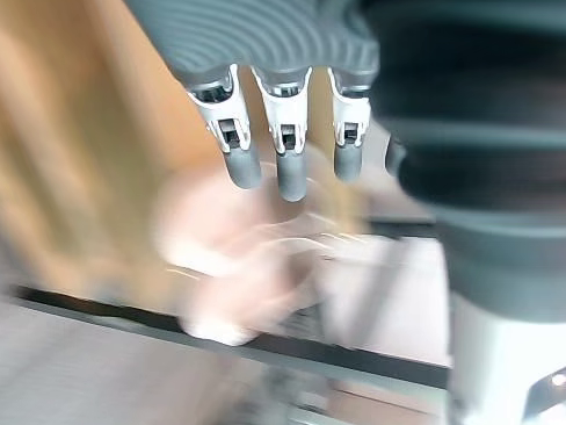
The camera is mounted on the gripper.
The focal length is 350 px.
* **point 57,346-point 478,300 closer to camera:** Point 478,300
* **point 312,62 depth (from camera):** 6.5 cm
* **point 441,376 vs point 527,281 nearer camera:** Point 527,281
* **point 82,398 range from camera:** 70.8 cm
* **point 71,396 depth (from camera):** 68.9 cm
